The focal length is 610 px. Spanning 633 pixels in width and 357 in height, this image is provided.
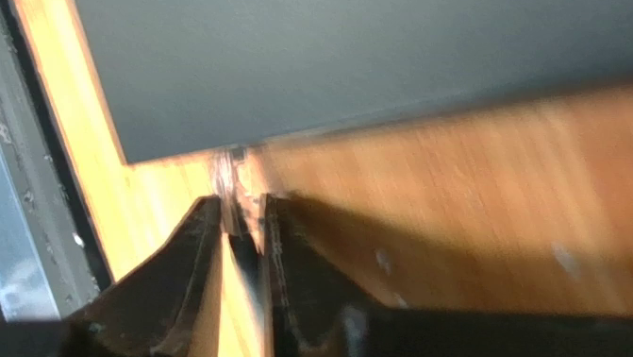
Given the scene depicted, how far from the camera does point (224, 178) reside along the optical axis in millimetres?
150

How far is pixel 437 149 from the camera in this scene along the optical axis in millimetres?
106

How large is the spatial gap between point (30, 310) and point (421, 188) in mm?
541

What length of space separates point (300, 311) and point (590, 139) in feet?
0.15

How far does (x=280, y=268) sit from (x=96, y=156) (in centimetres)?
18.5

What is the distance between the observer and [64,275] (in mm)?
376

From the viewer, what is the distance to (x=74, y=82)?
25.2 centimetres

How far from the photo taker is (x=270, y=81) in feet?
0.30

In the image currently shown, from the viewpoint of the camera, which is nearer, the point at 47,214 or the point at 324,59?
the point at 324,59

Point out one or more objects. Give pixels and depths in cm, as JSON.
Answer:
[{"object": "plug", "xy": [228, 172], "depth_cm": 14.9}]

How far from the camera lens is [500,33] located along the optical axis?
5.9 cm

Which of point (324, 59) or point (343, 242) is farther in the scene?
point (343, 242)

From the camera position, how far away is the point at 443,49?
6.5 centimetres

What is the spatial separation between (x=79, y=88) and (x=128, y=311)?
194 millimetres

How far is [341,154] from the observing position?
0.13 m

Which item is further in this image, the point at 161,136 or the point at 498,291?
the point at 161,136

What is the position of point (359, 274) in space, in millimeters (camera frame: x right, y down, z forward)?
(9, 21, 136)

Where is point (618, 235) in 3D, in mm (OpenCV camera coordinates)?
(40, 7, 87)
